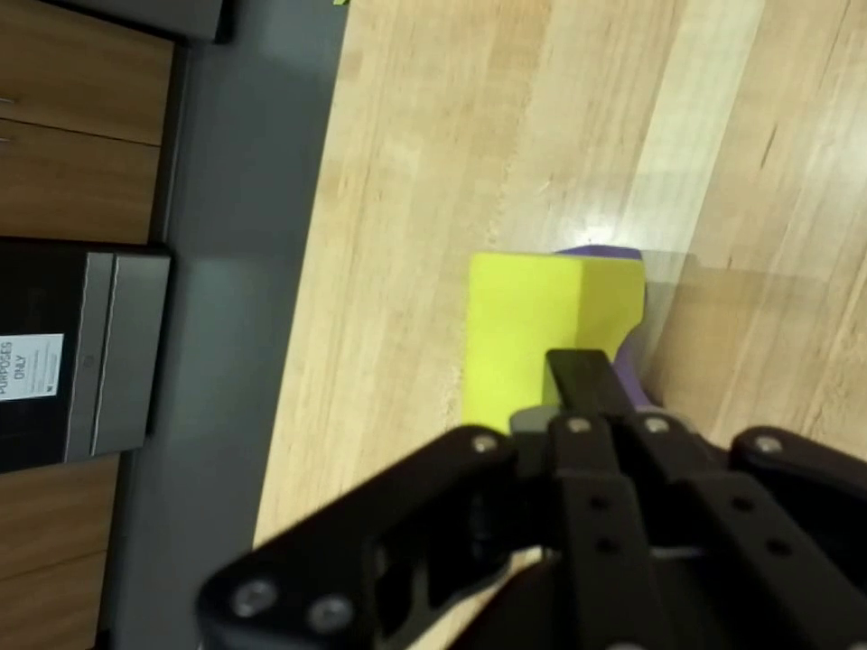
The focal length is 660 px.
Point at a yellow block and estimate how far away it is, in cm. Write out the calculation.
Location: (519, 330)
Opposite edges: (465, 338), (618, 348)
Span in pixels = sqrt((618 - 465)^2 + (348 - 338)^2) = 153 px
Real span: about 4.2 cm
Depth = focal length * real span / span in pixels = 660 * 4.2 / 153 = 18.1 cm
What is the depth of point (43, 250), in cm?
209.2
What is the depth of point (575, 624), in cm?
7.1
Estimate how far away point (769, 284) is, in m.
0.213
